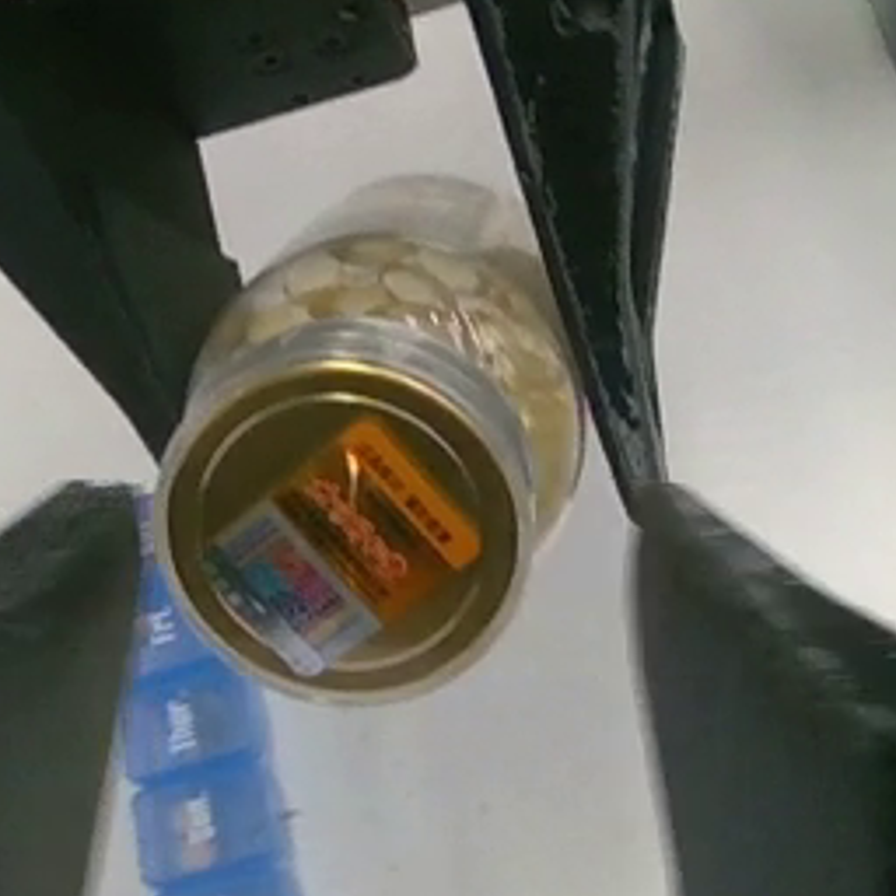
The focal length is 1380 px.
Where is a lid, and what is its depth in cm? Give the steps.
Position in the image: (344, 505)
Opposite edges: (343, 323), (343, 698)
Span in pixels = 698 − 323 = 375 px
True span ≈ 4.1 cm
Distance = focal length × true span / span in pixels = 1380 × 4.1 / 375 = 15.1 cm
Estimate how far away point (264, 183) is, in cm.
47.9
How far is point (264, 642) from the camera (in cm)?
14.8
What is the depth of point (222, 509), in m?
0.144
